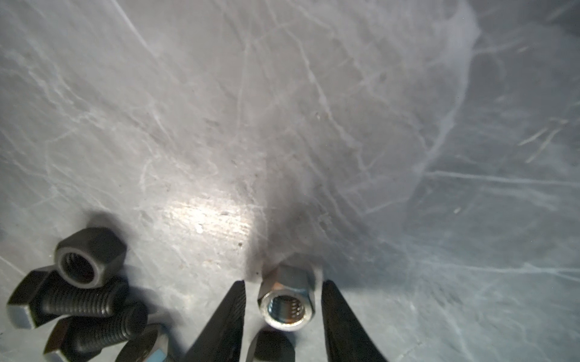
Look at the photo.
Sweeping across the image from its left edge, which of the silver hex nut seen at [287, 305] or the black nut seen at [89, 258] would the gripper draw level with first?
(A) the silver hex nut
(B) the black nut
B
After spinning the image a half circle, would the black nut seen at [89, 258] lie right or left of centre?
(A) right
(B) left
A
